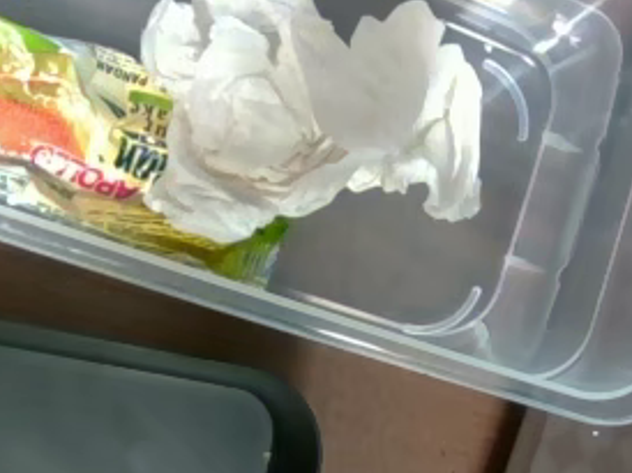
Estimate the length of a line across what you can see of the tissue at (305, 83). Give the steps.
Real size ≈ 9.2 cm
Endpoints: (162, 83), (478, 83)
Size in pixels = 478 - 162 = 316 px
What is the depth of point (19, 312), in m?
0.243
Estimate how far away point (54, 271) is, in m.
0.245
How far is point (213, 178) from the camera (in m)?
0.195
